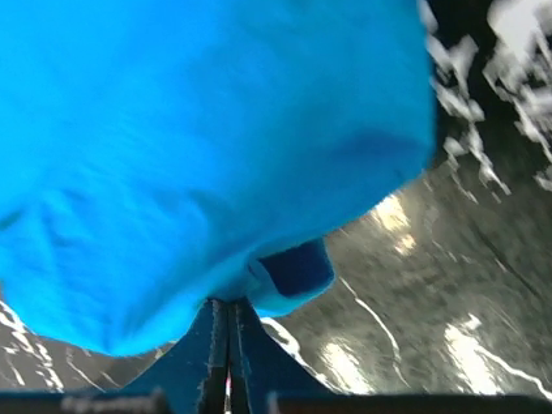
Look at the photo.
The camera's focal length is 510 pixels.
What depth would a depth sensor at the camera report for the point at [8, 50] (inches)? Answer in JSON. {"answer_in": 7.2}
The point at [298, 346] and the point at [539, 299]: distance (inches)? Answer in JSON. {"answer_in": 3.6}
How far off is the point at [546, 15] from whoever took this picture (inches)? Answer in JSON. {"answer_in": 4.8}
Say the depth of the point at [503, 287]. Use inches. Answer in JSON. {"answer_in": 6.4}
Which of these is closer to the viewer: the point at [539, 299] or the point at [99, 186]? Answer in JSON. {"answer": "point at [539, 299]"}
